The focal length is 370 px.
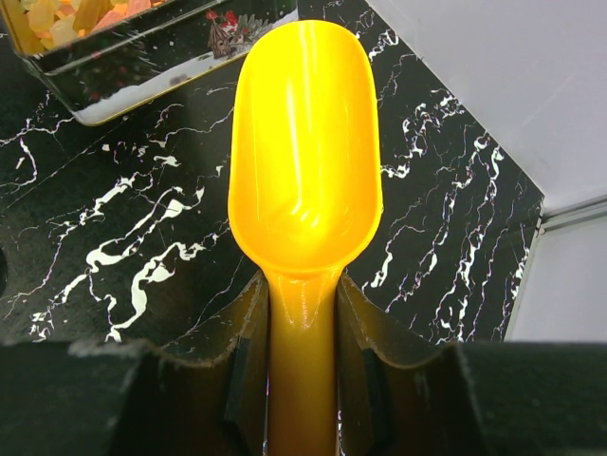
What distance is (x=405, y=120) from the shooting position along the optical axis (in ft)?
1.729

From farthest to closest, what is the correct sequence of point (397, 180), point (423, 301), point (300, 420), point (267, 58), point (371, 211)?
point (397, 180) > point (423, 301) > point (267, 58) > point (371, 211) > point (300, 420)

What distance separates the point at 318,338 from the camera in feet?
0.400

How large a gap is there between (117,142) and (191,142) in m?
0.067

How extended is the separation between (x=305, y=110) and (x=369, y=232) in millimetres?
68

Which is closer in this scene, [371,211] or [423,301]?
[371,211]

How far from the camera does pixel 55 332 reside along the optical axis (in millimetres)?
280

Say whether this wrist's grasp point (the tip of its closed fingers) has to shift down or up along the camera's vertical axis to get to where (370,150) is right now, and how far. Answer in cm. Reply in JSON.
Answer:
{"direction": "up", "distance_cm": 5.3}

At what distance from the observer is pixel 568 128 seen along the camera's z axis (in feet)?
1.785

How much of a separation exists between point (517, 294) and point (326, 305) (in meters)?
0.513

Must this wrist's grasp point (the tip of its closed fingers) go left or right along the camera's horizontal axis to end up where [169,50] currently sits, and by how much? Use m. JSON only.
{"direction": "left", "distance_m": 0.082}

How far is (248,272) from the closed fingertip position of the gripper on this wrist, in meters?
0.220

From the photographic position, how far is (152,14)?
201mm

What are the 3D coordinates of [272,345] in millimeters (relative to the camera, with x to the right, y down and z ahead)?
(-11, 37, 123)

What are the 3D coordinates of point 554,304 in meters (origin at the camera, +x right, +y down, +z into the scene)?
(0.357, 0.104, 0.531)

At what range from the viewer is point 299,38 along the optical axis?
6.63 inches

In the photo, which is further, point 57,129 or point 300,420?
point 57,129

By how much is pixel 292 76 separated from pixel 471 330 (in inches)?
16.71

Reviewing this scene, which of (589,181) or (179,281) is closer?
(179,281)

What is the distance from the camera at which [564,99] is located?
518 millimetres

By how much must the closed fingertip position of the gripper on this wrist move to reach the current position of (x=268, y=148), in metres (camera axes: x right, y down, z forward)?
(-0.015, -0.056, 0.013)

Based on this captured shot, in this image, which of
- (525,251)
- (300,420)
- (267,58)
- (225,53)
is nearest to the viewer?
(300,420)

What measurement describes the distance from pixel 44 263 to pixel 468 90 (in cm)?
59.9

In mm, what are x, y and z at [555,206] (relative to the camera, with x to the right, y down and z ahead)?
(433, -44, 642)

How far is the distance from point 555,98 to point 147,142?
545 millimetres

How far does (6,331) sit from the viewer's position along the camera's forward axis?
0.267 meters

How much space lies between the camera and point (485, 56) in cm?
53.3
